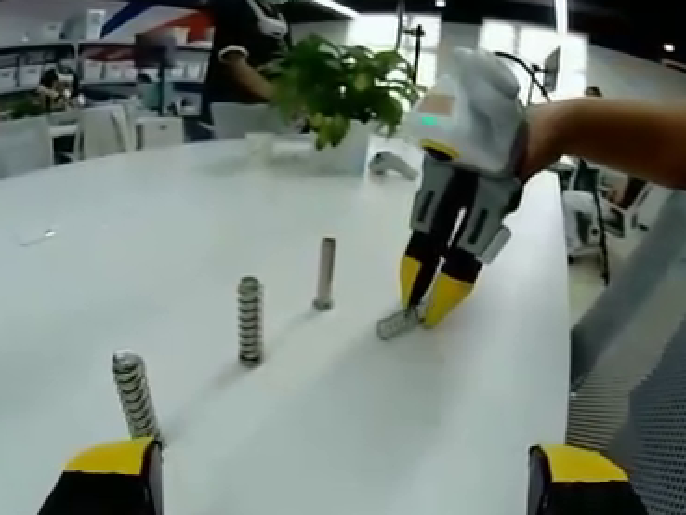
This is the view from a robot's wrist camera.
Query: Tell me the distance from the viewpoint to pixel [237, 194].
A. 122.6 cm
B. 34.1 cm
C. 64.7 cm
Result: C
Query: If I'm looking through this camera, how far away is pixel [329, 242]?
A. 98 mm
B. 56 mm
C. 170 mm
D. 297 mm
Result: D
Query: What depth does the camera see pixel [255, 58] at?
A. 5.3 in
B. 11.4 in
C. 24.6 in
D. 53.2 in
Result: D
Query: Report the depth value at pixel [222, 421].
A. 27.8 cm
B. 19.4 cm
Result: B
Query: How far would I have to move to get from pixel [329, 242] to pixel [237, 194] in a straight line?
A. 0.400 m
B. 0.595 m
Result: A
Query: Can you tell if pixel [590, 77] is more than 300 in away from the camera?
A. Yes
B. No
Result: B
